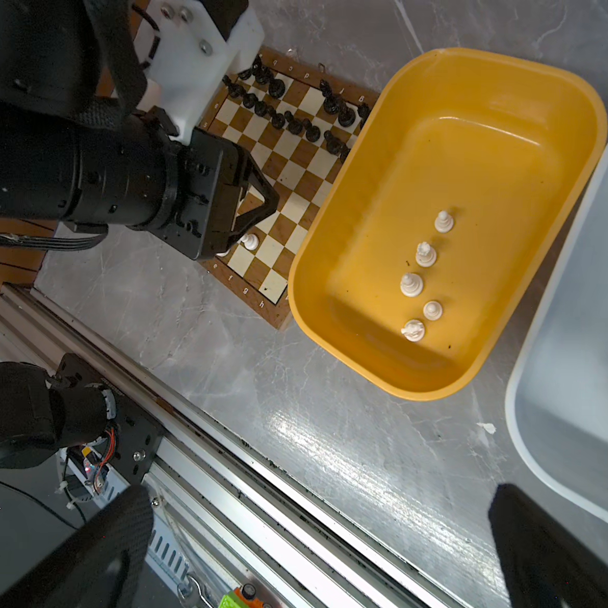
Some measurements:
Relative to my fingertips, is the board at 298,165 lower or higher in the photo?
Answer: higher
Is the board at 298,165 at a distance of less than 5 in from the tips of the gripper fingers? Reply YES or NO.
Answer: NO
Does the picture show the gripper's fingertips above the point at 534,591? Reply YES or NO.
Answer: YES
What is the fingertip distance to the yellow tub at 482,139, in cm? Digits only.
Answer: 32.6
